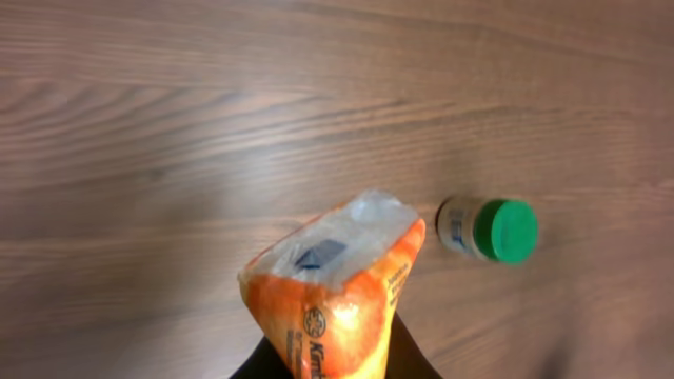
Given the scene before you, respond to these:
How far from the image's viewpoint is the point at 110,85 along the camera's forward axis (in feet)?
0.910

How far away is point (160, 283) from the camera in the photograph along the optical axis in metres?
0.296

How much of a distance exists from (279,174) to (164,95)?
0.396 feet

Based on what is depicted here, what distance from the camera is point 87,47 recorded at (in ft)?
0.889

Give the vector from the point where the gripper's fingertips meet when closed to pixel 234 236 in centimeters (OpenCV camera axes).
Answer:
(-9.6, 0.9, 22.3)

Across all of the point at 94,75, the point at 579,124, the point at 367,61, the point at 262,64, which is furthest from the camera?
the point at 579,124

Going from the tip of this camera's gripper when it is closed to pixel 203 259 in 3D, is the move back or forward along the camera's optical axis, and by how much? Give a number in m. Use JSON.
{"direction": "forward", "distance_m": 0.214}

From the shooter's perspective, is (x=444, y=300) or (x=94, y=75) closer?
(x=94, y=75)

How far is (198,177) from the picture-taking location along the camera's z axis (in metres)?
0.305

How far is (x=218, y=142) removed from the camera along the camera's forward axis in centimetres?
31.1

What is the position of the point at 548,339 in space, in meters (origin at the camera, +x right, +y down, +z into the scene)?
(0.307, 0.218, 0.495)

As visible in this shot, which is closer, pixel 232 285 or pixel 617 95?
pixel 232 285

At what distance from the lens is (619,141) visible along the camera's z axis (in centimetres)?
54.9

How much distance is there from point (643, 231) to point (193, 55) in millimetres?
738

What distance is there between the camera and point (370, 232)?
0.261 feet

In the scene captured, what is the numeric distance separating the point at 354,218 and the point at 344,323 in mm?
35

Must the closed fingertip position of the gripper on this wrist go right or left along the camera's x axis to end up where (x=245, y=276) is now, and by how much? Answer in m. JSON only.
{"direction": "left", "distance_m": 0.018}

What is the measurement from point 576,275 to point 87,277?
2.029 feet

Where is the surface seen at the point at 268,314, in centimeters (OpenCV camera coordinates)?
(-1.3, 2.3, 6.3)

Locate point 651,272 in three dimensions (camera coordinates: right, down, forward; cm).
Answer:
(54.9, 14.4, 59.4)

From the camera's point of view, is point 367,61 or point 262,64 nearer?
point 262,64

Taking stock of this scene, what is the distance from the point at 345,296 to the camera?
58 millimetres

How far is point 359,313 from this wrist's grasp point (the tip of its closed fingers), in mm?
40

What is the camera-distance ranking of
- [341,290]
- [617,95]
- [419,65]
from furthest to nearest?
[617,95]
[419,65]
[341,290]

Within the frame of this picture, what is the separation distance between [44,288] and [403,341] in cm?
31.5

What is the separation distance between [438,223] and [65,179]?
36.5 cm

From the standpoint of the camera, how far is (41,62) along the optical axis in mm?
260
